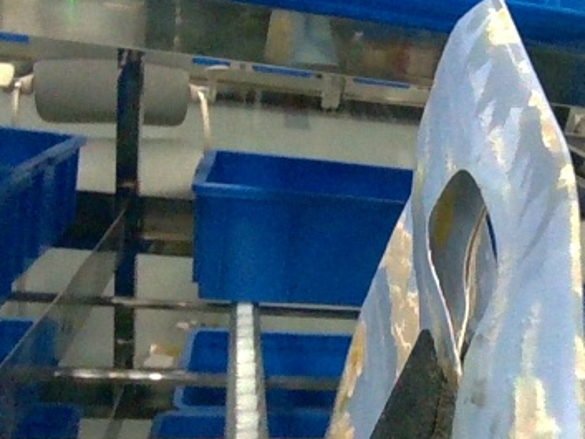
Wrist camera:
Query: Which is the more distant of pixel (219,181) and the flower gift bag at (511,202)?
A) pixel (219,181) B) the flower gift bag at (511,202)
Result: A)
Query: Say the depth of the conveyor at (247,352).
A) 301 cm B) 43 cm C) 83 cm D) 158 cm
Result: C)
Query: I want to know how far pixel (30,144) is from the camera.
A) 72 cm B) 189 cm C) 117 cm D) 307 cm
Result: C)
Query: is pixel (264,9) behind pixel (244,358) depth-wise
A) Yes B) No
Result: B)
